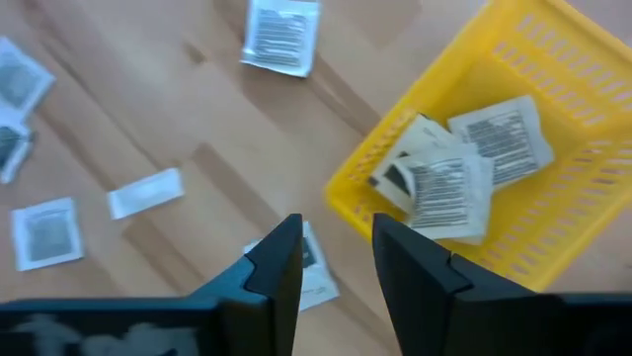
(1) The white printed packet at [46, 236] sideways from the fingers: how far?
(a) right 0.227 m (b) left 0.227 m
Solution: (b)
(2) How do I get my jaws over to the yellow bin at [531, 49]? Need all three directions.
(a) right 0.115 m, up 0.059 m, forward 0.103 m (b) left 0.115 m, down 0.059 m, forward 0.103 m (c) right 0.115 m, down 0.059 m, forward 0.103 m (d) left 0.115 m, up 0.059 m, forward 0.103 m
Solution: (a)
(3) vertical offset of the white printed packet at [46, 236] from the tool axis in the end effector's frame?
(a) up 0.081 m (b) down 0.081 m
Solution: (b)
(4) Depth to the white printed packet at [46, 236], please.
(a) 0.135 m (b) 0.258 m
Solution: (b)
